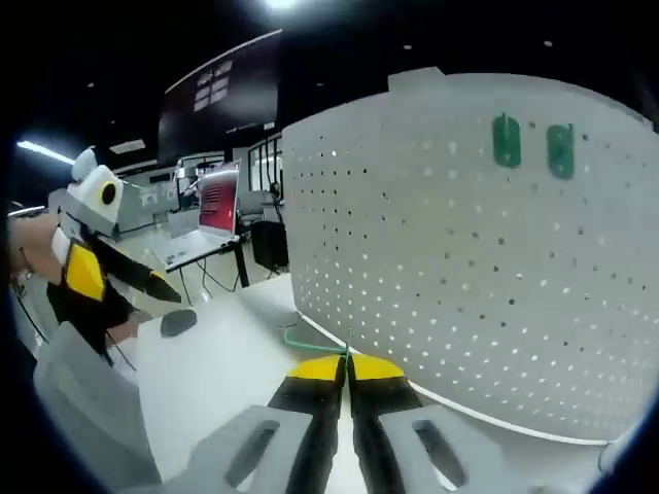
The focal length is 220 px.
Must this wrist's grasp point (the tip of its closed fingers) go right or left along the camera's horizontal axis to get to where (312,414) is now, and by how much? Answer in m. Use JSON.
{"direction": "left", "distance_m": 0.021}

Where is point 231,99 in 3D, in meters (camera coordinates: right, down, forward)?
(-0.327, -0.452, 0.460)

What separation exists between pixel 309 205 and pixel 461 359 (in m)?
0.30

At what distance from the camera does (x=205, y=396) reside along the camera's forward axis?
22.3cm

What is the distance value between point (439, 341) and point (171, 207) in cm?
639.7

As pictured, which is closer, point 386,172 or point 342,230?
point 386,172

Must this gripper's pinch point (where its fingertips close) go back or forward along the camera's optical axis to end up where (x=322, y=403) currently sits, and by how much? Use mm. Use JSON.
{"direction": "back", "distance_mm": 67}

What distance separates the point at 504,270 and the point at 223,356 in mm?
424

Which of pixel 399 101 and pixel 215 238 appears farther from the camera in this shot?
pixel 215 238

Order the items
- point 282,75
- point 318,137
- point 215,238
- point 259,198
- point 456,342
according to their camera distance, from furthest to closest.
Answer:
point 259,198
point 215,238
point 282,75
point 318,137
point 456,342

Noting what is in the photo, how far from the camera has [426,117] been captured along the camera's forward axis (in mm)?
167

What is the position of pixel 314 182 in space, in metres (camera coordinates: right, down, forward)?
(-0.041, -0.103, 0.308)

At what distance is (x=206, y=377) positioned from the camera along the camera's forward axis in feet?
0.85

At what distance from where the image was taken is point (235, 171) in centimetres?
59.3

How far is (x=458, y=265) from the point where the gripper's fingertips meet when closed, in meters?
0.12

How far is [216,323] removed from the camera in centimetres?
40.1

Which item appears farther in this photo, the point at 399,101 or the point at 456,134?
the point at 399,101

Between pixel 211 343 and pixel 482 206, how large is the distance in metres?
0.47

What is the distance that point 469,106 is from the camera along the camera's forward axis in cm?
13.4

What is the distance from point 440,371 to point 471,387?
0.160ft

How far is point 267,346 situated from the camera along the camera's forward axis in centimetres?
35.3

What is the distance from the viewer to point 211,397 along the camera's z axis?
225 millimetres

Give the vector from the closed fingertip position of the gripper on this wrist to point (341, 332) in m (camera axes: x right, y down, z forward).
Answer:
(-0.013, 0.081, 0.225)

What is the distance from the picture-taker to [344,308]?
1.080 feet

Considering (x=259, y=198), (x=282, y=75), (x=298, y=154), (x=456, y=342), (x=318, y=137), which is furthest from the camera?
(x=259, y=198)

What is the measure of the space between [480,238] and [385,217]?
106mm

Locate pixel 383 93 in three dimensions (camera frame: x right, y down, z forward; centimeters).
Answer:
(4.5, -17.4, 18.8)
